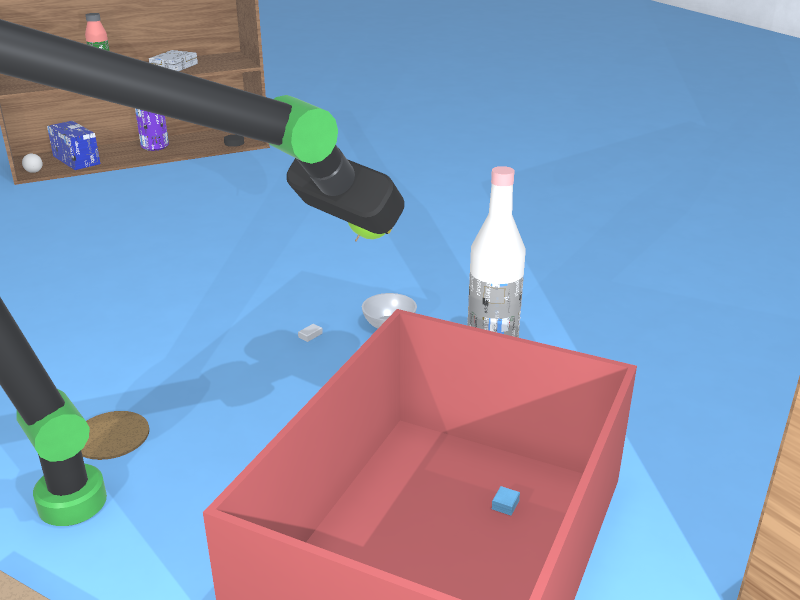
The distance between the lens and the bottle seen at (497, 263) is 45.3 inches.
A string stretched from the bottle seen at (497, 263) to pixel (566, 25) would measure 98.7 inches.
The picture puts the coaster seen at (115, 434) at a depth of 43.8 inches.
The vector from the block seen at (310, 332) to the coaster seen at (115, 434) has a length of 13.3 inches.
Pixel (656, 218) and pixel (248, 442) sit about 40.0 inches from each other.
